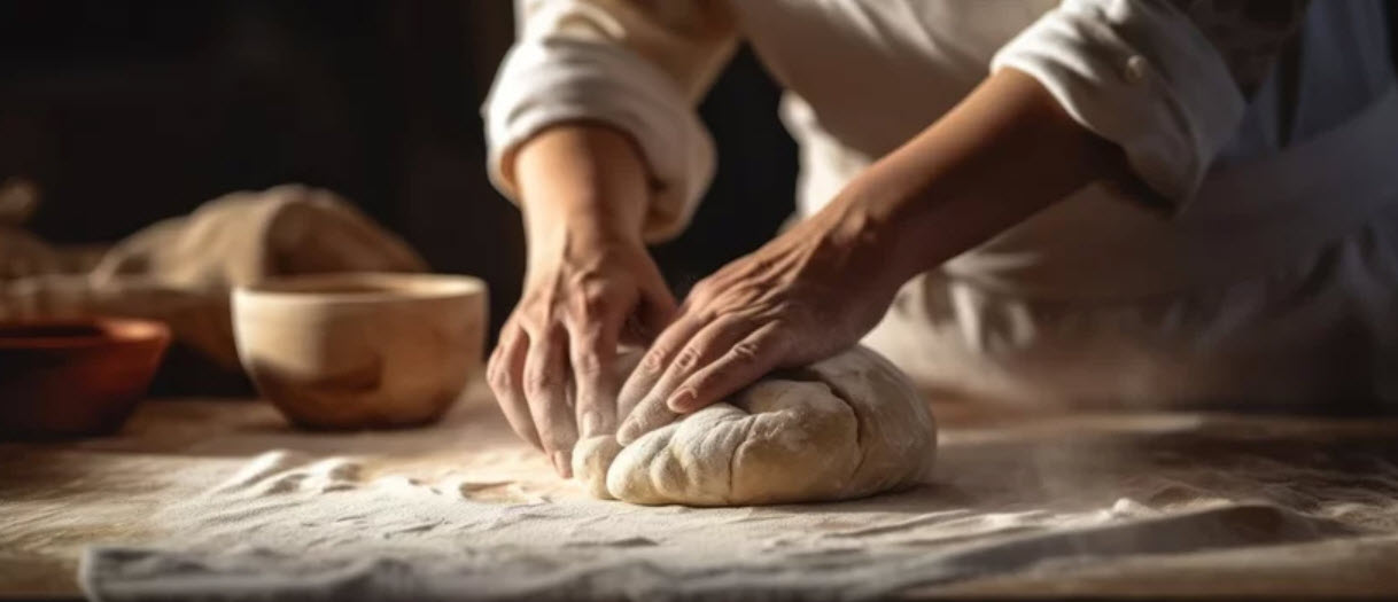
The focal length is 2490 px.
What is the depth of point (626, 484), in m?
1.529
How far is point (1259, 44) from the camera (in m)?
1.654
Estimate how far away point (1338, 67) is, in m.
1.879
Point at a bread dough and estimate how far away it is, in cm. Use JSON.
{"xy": [777, 442], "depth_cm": 151.5}
